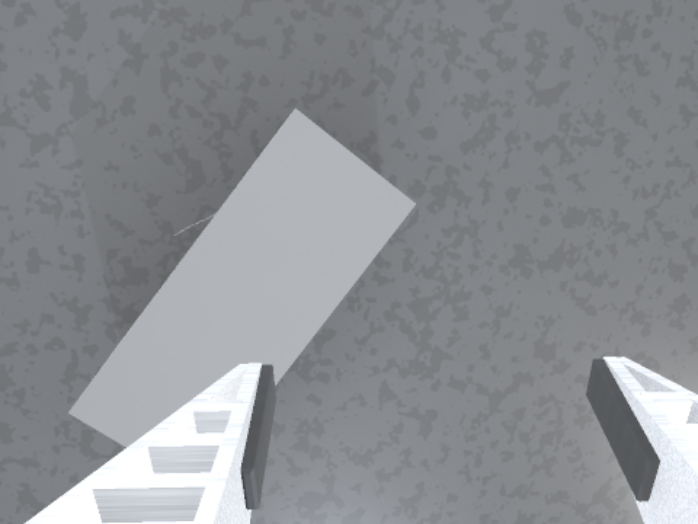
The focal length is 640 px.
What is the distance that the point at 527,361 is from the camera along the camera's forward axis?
0.194 m

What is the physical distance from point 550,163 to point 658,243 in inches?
1.70

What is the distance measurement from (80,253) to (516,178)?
0.400ft

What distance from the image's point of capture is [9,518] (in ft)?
0.609

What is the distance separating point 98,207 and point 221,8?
0.061 metres

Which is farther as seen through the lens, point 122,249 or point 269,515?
point 269,515

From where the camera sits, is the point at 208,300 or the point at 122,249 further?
the point at 122,249

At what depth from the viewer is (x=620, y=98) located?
181mm

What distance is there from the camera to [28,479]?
0.603 ft

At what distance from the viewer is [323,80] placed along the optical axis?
0.171m

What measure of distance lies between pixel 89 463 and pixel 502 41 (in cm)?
16.6

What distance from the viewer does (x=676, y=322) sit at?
0.197m

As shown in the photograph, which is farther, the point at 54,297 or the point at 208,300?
the point at 54,297

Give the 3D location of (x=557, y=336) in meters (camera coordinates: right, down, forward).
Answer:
(0.064, 0.023, 0.193)

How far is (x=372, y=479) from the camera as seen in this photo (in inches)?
7.72

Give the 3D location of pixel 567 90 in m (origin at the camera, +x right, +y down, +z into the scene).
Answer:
(0.062, -0.048, 0.179)

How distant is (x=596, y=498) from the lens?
0.678 feet
